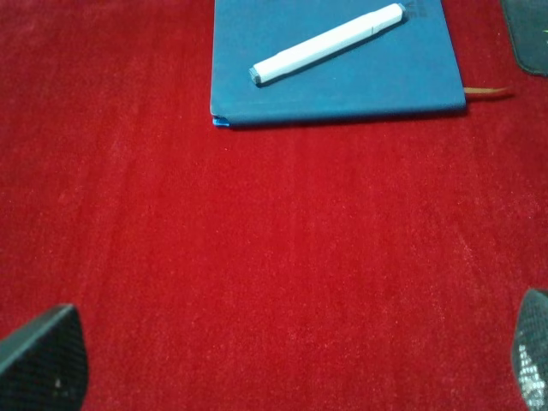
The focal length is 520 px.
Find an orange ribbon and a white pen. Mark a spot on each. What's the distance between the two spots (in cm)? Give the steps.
Orange ribbon: pixel (488, 90), depth ~ 43.5 cm
White pen: pixel (325, 43), depth ~ 44.8 cm
Gap across the image ~ 14.0 cm
Depth gap = 44.8 - 43.5 = 1.3 cm
Straight-line distance = sqrt(gap across the image**2 + depth gap**2) = sqrt(14.0**2 + 1.3**2) = 14.1 cm
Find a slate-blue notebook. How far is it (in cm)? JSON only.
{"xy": [342, 86], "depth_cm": 44.0}
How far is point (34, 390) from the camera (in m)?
0.100
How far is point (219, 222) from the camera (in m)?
0.397
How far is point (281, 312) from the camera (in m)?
0.358
